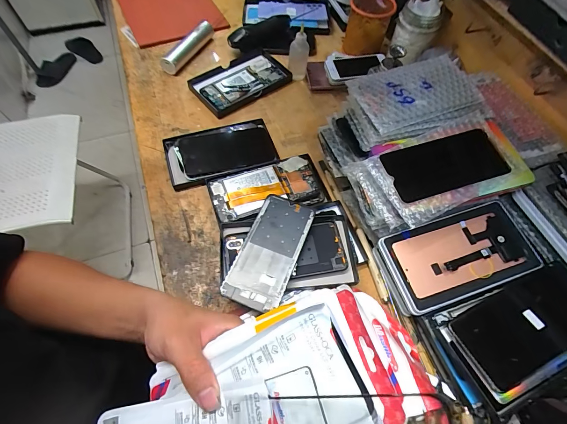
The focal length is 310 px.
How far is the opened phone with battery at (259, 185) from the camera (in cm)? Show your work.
Edge pixels: (211, 204), (319, 177)
True size ≈ 17.2 cm
Size in the image = √((319 − 211)² + (204 − 177)²) = 111 px
Depth = focal length × true size ÷ size in the image = 310 × 17.2 ÷ 111 = 48.0 cm
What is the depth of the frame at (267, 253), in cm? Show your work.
Edge pixels: (290, 201), (244, 306)
True size ≈ 15.1 cm
Size in the image = √((290 − 244)² + (306 − 201)²) = 115 px
Depth = focal length × true size ÷ size in the image = 310 × 15.1 ÷ 115 = 40.7 cm
